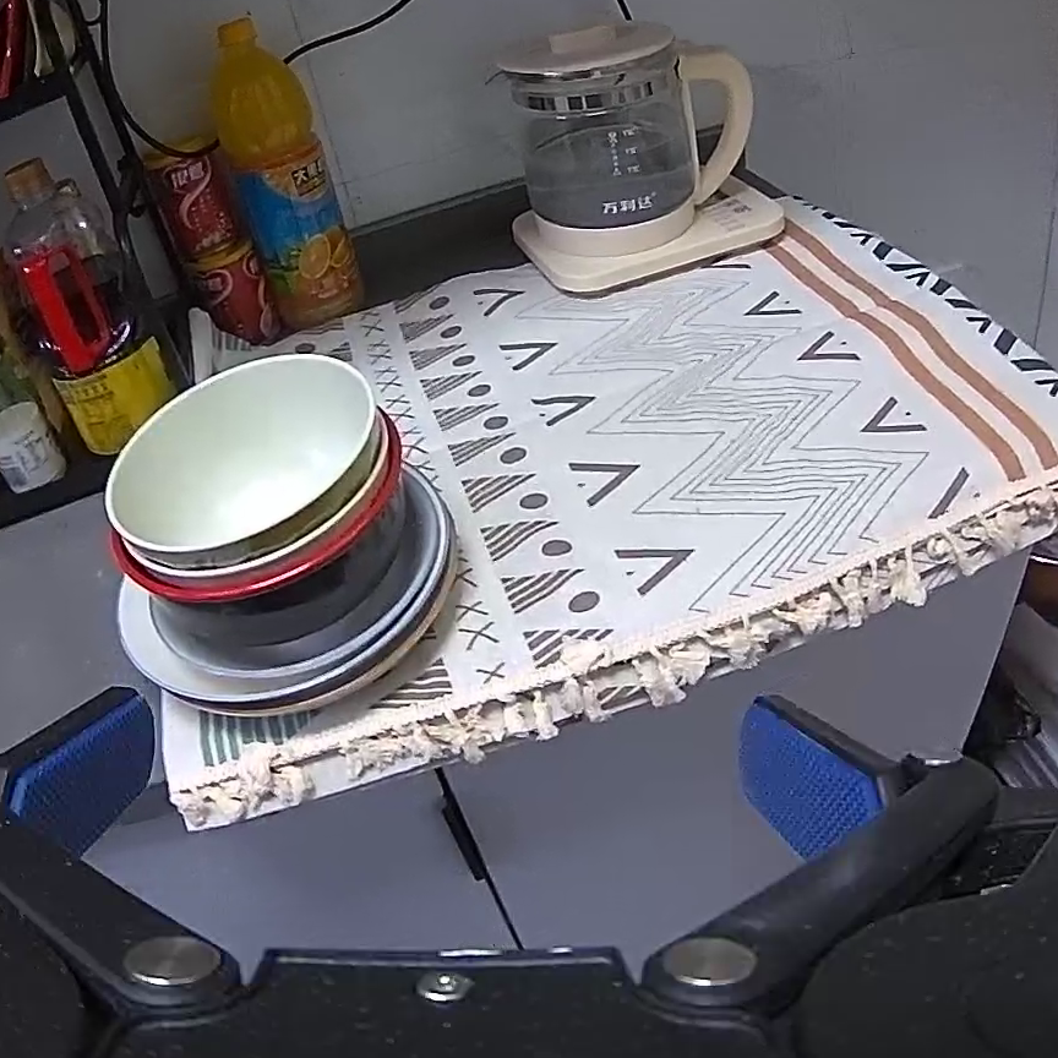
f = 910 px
**From the camera's view, to reach the patterned cloth located at (685,474), which way must the orange juice bottle travel horizontally?**
right

**Is the width of the orange juice bottle shorter than 4.1 cm?**
No

**To get the orange juice bottle onto the patterned cloth located at (685,474), is the required image direction down or up?**
down

